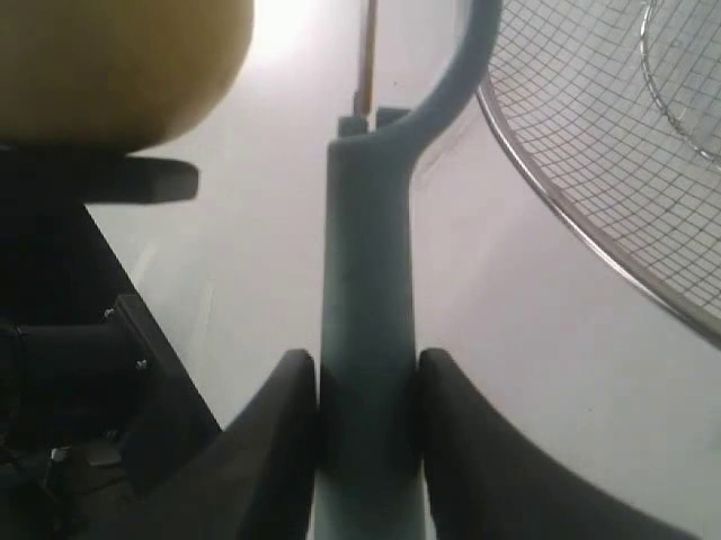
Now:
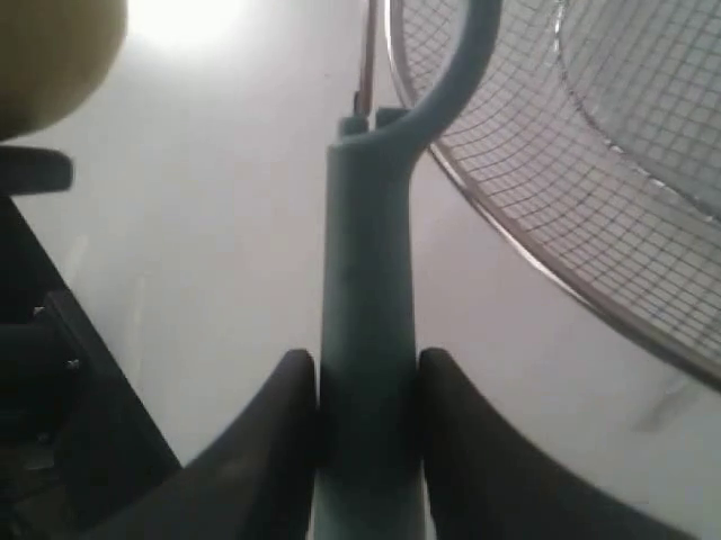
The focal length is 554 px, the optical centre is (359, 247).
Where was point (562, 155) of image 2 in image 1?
[647, 162]
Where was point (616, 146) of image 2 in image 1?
[704, 152]
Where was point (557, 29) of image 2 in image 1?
[642, 31]
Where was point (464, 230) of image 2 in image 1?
[539, 238]
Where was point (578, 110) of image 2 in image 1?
[664, 115]
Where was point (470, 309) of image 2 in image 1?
[545, 320]
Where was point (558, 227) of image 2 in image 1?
[644, 236]
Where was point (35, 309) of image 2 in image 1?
[106, 312]
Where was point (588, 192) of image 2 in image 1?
[675, 200]
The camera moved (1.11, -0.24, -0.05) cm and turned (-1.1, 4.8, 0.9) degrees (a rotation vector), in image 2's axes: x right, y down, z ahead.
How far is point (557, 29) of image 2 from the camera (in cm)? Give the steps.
Match in image 1: (642, 31)
Lens distortion: small
Corrected for the turn = (642, 31) rotated by (1.1, -4.8, -0.9) degrees = (584, 23)
Disparity in x = 584 − 557 = 27 px
Pixels from centre = 584 − 359 = 225 px
Depth = (focal length × move right − pixels from centre × move ahead) / disparity = (554 × 1.11 − 225 × (-0.05)) / 27 = (614.94 − (-11.25)) / 27 = 626.19 / 27 = 23.2 cm
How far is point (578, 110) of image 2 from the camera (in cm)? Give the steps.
Match in image 1: (664, 115)
Lens distortion: small
Corrected for the turn = (664, 115) rotated by (1.1, -4.8, -0.9) degrees = (605, 105)
Disparity in x = 605 − 578 = 27 px
Pixels from centre = 605 − 359 = 246 px
Depth = (focal length × move right − pixels from centre × move ahead) / disparity = (554 × 1.11 − 246 × (-0.05)) / 27 = (614.94 − (-12.3)) / 27 = 627.24 / 27 = 23.2 cm
